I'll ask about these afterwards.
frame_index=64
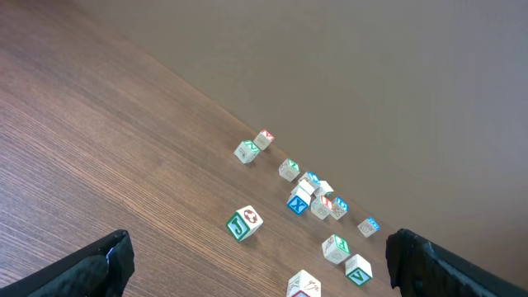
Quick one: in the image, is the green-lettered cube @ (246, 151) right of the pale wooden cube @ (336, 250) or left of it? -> left
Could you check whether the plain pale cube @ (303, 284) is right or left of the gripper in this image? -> right
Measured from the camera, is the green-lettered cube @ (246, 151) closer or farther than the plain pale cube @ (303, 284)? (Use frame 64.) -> farther
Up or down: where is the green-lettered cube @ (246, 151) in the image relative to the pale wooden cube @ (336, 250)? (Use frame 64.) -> up
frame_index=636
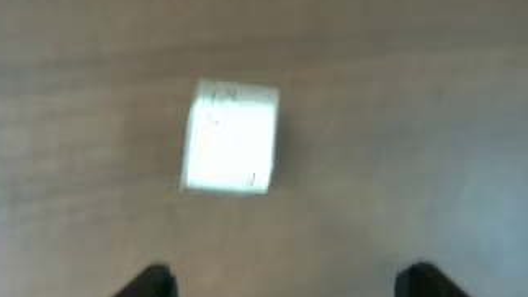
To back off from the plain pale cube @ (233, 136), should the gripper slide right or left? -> right
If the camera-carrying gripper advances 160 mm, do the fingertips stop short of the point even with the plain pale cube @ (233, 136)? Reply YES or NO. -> NO
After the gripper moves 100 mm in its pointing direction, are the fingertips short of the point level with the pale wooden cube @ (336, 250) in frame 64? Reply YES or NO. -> YES
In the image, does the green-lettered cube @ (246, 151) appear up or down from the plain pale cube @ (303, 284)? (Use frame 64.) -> up
